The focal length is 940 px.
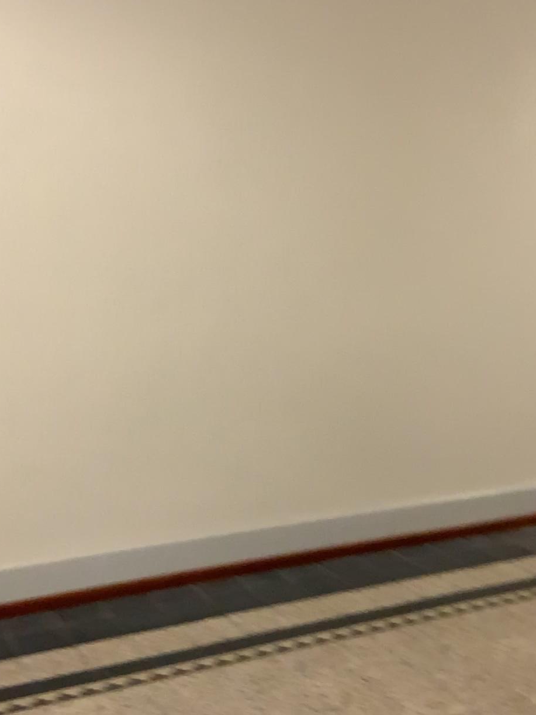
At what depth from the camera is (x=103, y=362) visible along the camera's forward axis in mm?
3840

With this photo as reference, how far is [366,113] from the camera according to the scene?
14.0ft

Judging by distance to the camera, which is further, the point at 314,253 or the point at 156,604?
the point at 314,253

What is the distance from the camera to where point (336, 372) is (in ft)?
14.3

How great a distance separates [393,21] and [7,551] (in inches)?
113

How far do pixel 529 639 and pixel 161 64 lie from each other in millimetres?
2653

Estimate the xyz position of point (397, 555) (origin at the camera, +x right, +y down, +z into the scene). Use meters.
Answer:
(0.60, 0.91, 4.37)

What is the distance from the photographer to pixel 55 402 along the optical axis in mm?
3763

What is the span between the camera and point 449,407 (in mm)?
4677

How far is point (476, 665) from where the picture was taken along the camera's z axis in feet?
10.8

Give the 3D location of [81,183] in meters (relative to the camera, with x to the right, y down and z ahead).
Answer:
(-0.74, -0.70, 3.71)

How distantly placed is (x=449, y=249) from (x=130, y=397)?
1.75m

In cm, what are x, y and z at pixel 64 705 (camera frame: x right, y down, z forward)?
(-65, 110, 300)

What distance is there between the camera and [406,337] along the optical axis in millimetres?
4512

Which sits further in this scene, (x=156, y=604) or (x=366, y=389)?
(x=366, y=389)

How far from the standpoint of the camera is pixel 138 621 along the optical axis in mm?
3637

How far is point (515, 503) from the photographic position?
193 inches

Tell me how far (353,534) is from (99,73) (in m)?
2.36

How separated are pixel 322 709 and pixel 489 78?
307 centimetres

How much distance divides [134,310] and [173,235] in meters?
0.36
